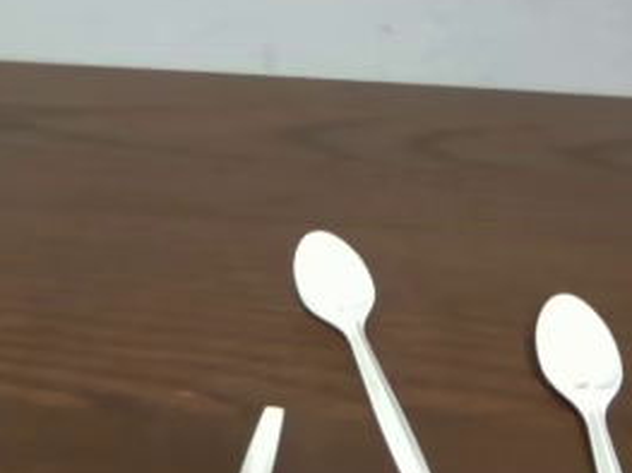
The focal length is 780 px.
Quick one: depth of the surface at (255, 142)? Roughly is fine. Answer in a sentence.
That's 52 centimeters.
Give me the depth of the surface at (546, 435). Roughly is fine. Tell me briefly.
32 centimeters from the camera.
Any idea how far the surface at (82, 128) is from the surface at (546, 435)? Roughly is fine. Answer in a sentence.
That's roughly 36 centimeters.
